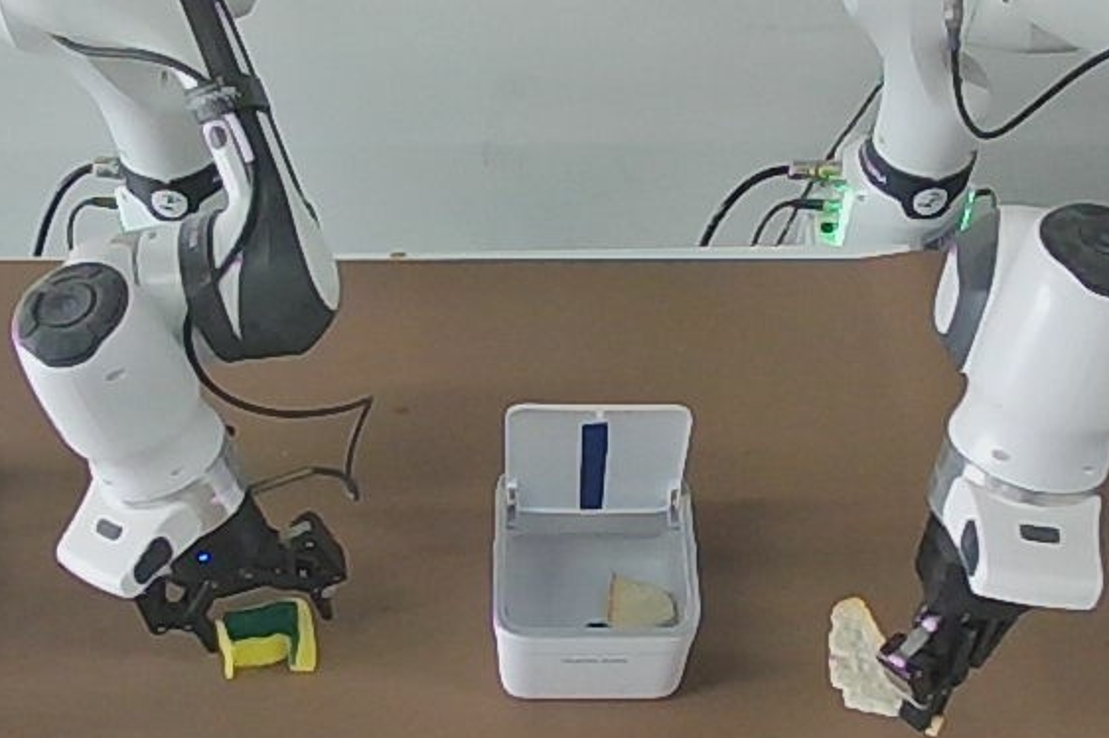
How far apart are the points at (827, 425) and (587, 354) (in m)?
0.238
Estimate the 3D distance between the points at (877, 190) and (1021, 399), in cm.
76.9
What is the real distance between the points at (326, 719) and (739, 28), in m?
1.260
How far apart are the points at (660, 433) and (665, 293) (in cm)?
38.1
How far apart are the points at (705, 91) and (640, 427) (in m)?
1.134
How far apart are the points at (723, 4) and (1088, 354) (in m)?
1.290
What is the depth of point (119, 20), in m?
0.735
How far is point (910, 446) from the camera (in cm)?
110.8
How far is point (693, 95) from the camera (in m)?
1.850
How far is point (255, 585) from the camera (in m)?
0.883
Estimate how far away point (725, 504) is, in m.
1.071
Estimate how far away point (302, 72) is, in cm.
178.3
